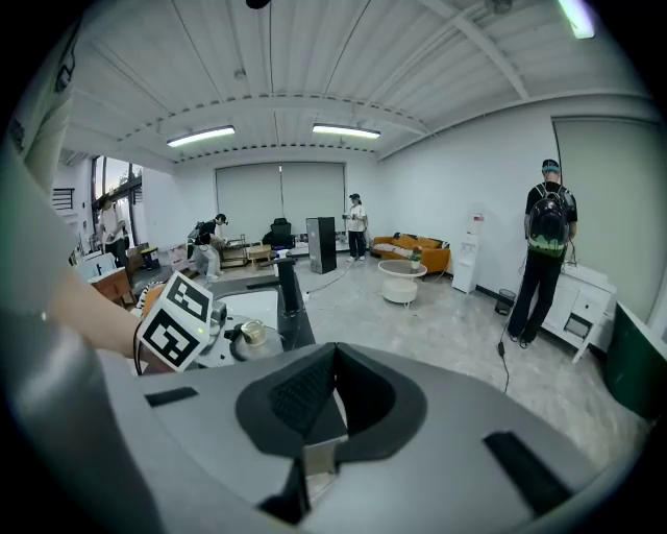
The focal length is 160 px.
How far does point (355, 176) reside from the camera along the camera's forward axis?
4180mm

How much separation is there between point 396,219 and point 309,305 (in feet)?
10.991

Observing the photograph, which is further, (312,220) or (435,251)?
(312,220)

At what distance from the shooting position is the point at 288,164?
3.771 meters

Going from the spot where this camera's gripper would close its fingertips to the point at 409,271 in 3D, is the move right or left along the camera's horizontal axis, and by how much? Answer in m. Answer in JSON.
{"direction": "right", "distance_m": 0.945}

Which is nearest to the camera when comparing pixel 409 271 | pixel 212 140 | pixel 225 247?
pixel 409 271

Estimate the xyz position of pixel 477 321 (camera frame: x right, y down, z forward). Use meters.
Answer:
(1.674, 0.654, 1.430)

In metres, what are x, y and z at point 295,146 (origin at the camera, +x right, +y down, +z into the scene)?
(-1.081, -3.197, 3.537)

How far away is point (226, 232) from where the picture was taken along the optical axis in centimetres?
386.2

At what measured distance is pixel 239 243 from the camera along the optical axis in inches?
154.65

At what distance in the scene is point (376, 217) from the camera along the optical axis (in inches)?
182.58

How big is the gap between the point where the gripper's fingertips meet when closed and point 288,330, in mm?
383

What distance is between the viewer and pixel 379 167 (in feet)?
13.939

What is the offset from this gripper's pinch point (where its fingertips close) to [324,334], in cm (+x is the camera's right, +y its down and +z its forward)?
(-10.8, 63.1, 140.3)

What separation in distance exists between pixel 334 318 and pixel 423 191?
3.189 metres

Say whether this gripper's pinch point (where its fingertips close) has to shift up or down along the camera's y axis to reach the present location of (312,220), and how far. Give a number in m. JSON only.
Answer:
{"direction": "up", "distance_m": 0.932}

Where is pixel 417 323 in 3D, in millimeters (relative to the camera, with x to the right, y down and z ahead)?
(895, 633, 1567)

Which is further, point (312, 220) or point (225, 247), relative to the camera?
point (225, 247)

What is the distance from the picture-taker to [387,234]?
4542mm

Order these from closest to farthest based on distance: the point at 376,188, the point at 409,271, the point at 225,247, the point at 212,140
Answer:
1. the point at 409,271
2. the point at 212,140
3. the point at 225,247
4. the point at 376,188

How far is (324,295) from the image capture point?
2.280m

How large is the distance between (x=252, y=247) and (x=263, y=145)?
2.668 metres

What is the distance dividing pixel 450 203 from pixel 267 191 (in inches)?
170.65

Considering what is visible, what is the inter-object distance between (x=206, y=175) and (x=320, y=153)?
318.5 cm

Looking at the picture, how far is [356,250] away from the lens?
12.575ft

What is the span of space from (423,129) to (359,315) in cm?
351.6
